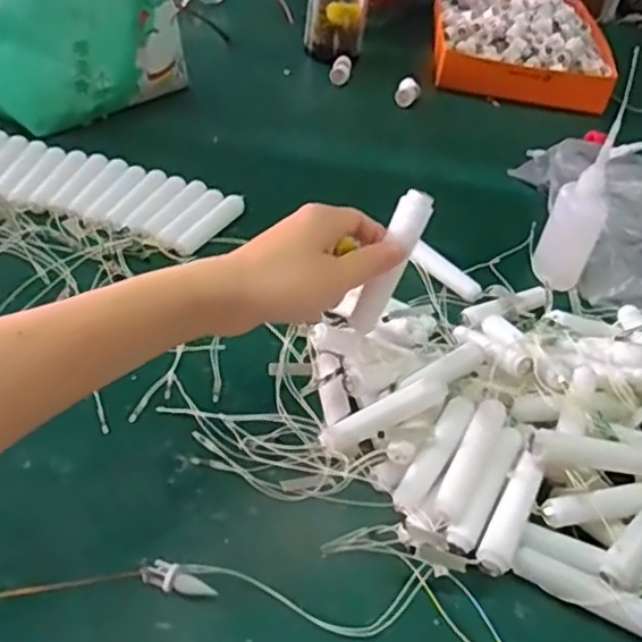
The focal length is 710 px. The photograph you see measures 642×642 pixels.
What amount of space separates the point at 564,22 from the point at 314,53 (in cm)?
34.1

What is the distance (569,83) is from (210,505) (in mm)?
731

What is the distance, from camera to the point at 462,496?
42.2cm

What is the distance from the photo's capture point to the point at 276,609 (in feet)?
1.269

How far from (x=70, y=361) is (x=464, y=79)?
0.758 meters

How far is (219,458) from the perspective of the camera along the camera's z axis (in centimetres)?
46.2

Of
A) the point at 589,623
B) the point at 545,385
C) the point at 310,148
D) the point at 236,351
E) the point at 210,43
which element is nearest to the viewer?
the point at 589,623

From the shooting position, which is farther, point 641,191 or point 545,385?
point 641,191

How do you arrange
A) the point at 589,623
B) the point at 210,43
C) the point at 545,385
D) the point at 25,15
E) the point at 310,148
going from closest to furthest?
the point at 589,623 → the point at 545,385 → the point at 25,15 → the point at 310,148 → the point at 210,43

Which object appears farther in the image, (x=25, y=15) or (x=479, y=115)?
(x=479, y=115)

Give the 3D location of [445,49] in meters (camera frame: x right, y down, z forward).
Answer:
(0.165, -0.359, 0.953)

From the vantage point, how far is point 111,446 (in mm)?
465

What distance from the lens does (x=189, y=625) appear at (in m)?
0.375

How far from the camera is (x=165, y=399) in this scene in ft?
1.632

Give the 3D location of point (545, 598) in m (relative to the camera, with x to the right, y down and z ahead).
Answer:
(0.132, 0.163, 0.409)

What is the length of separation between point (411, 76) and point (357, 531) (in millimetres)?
657

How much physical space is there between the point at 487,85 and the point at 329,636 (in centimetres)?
75.3

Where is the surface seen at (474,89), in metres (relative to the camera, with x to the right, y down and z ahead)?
(0.199, -0.300, 0.930)

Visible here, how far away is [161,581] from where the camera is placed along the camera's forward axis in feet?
1.263

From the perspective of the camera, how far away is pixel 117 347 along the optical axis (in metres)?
0.332

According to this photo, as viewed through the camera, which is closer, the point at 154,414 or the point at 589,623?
the point at 589,623

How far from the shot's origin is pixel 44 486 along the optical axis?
437mm

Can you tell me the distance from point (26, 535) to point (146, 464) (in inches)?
3.21
